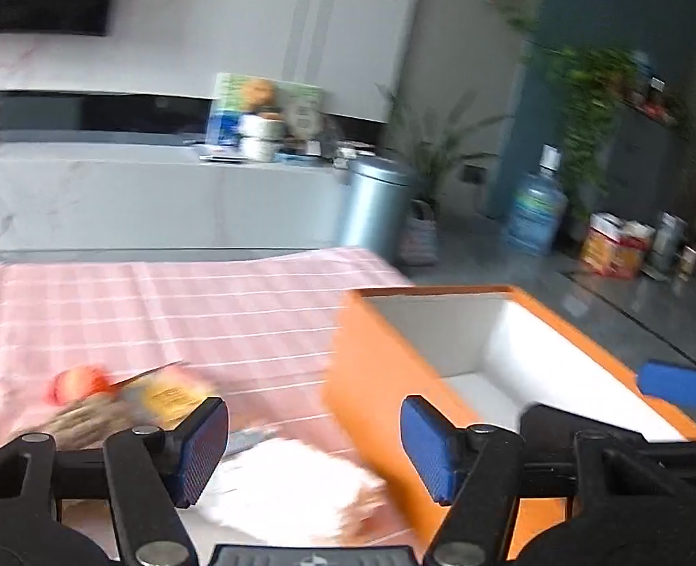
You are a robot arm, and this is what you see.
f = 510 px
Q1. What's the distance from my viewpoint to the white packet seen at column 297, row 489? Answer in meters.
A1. 0.310 meters

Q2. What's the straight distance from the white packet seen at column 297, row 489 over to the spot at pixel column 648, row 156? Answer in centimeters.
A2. 321.6 centimeters

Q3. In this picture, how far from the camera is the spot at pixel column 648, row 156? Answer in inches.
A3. 106.7 inches

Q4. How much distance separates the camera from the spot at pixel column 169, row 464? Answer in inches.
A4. 3.6 inches

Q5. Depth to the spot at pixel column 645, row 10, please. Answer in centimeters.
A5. 259.9 centimeters

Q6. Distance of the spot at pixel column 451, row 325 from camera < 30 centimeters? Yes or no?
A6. No

